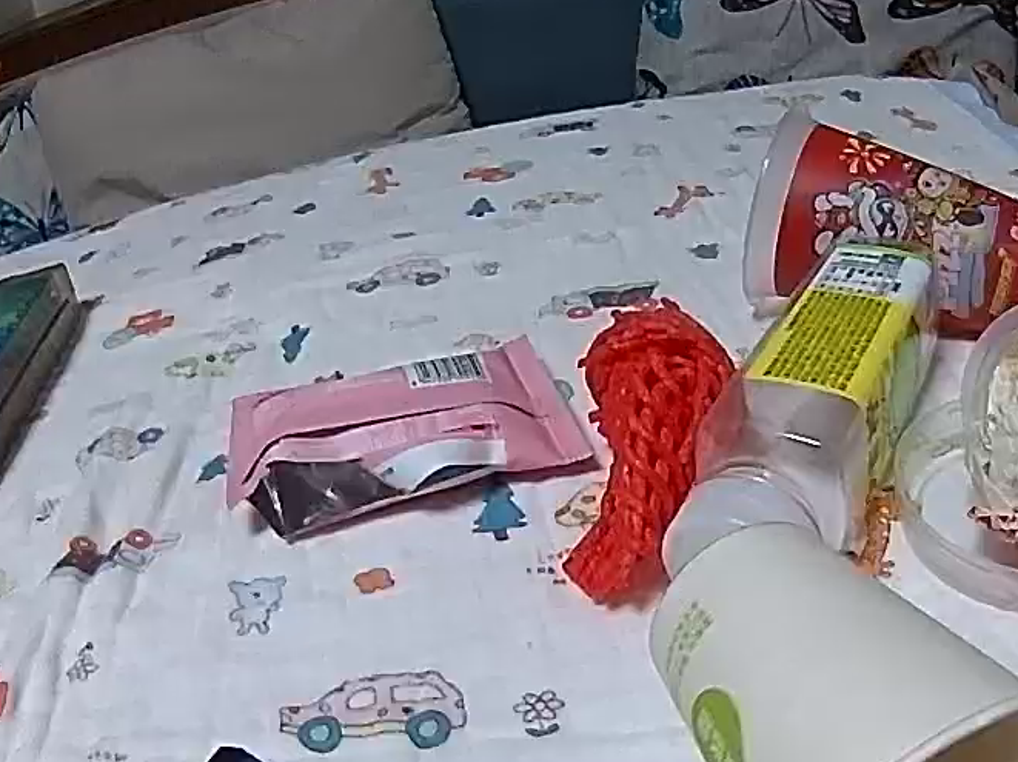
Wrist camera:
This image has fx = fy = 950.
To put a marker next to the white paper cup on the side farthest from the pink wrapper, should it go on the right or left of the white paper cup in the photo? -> right
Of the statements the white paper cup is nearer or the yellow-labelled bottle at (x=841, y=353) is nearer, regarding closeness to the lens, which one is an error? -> the yellow-labelled bottle is nearer
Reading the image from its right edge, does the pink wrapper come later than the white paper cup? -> yes
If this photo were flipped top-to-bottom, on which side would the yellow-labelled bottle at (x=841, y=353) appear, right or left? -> right
